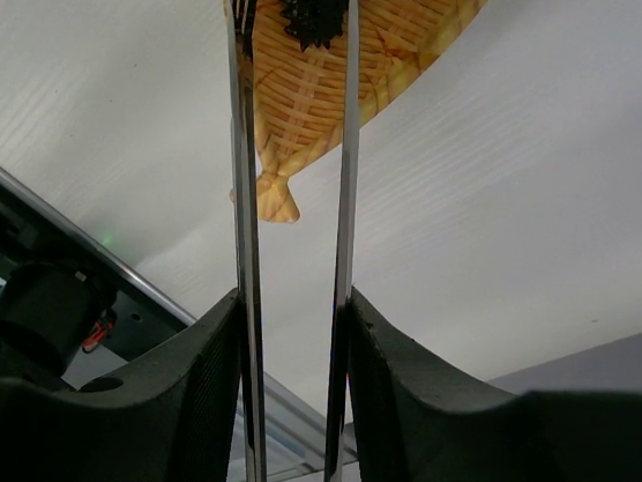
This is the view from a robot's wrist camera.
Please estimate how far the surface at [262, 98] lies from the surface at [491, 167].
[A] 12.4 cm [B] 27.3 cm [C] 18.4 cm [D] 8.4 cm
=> A
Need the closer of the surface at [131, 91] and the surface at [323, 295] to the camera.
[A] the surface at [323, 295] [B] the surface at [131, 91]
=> B
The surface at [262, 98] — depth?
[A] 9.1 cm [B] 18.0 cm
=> B
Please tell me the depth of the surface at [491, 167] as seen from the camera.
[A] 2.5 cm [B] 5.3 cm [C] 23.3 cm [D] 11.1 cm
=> C
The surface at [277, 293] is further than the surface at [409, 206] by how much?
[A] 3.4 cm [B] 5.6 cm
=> B
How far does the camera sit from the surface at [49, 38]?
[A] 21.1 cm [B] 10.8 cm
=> A
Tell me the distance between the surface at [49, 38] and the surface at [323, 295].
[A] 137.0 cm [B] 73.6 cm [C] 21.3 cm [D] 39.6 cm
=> C
